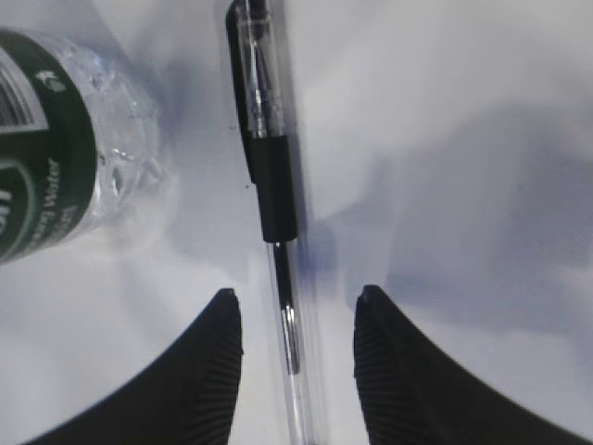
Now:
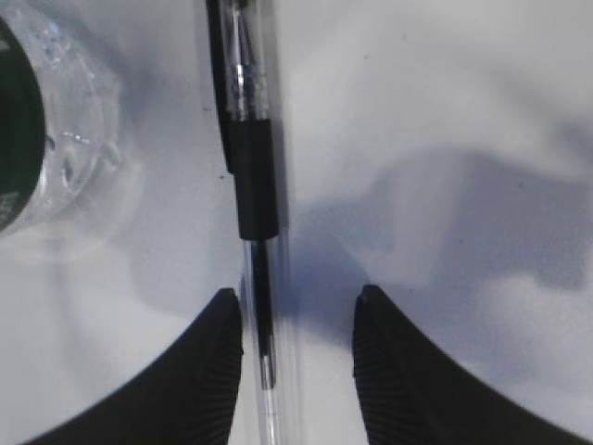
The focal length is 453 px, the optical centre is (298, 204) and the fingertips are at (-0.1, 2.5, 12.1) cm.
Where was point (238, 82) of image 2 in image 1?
[257, 104]
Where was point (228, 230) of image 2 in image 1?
[255, 232]
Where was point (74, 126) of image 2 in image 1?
[120, 145]
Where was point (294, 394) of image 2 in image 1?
[318, 379]
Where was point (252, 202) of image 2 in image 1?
[272, 209]
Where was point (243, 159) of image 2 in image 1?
[263, 171]
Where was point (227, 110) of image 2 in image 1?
[248, 129]
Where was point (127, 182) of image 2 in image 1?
[168, 191]
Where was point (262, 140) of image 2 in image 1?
[279, 154]
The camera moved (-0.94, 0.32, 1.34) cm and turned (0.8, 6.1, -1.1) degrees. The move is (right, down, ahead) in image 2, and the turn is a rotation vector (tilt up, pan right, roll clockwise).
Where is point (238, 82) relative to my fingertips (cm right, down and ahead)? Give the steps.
Match in image 1: (257, 104)
Lens distortion: small
Without the rotation = (257, 104) rotated by (-0.8, -6.1, 1.1) degrees = (210, 108)
Shift in x = 210 - 238 = -28 px
Pixels from centre = 210 - 298 = -88 px
Depth = (focal length × move right - pixels from centre × move ahead) / shift = (453 × (-0.94) - (-88) × 1.34) / (-28) = (-425.82 - (-117.92)) / (-28) = -307.9 / (-28) = 11.0 cm
Right of the camera = (x - centre x) × depth / focal length = (238 - 298) × 11.0 / 453 = -1.5 cm
Down from the camera = (y - centre y) × depth / focal length = (82 - 204) × 11.0 / 453 = -3.0 cm
From the fingertips = (right, down, depth) - fingertips = (-1.5, -3.0, 11.0) - (-0.1, 2.5, 12.1) = (-1.4, -5.5, -1.1) cm
Between the fingers? no
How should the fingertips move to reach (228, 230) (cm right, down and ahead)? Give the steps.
Match in image 1: (255, 232)
Lens distortion: small
Without the rotation = (255, 232) rotated by (-0.8, -6.1, 1.1) degrees = (205, 238)
Shift in x = 205 - 228 = -23 px
Pixels from centre = 205 - 298 = -93 px
Depth = (focal length × move right - pixels from centre × move ahead) / shift = (453 × (-0.94) - (-93) × 1.34) / (-23) = (-425.82 - (-124.62)) / (-23) = -301.2 / (-23) = 13.1 cm
Right of the camera = (x - centre x) × depth / focal length = (228 - 298) × 13.1 / 453 = -2.0 cm
Down from the camera = (y - centre y) × depth / focal length = (230 - 204) × 13.1 / 453 = 0.8 cm
From the fingertips = (right, down, depth) - fingertips = (-2.0, 0.8, 13.1) - (-0.1, 2.5, 12.1) = (-1.9, -1.7, 1.0) cm
Between the fingers? no
